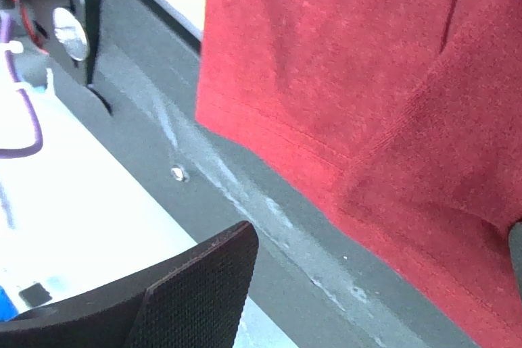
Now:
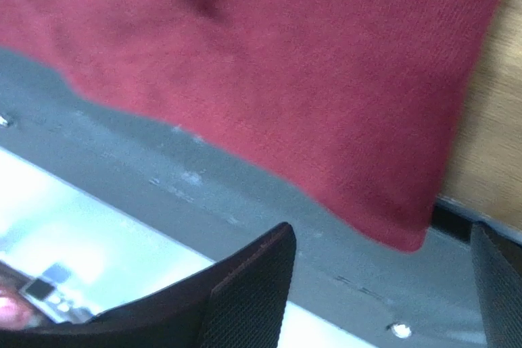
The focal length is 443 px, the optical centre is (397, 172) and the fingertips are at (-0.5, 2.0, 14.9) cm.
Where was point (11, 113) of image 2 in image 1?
[190, 171]
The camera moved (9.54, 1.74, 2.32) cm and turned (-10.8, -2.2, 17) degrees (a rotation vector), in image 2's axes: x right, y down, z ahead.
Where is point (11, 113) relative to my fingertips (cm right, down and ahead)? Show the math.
In image 1: (190, 171)
Lens distortion: small
Without the rotation = (190, 171) rotated by (10.8, 2.2, -17) degrees = (206, 146)
Shift in x = 206 - 11 = 195 px
Pixels from centre = 206 - 397 = -191 px
Depth = (focal length × move right - pixels from centre × move ahead) / shift = (443 × 9.54 - (-191) × 2.32) / 195 = (4226.22 - (-443.12)) / 195 = 4669.34 / 195 = 23.9 cm
Right of the camera ≈ -21.1 cm
Down from the camera ≈ -3.3 cm
From the fingertips = (right, down, depth) - fingertips = (-21.1, -3.3, 23.9) - (-0.5, 2.0, 14.9) = (-20.6, -5.3, 9.0) cm
Between the fingers? no
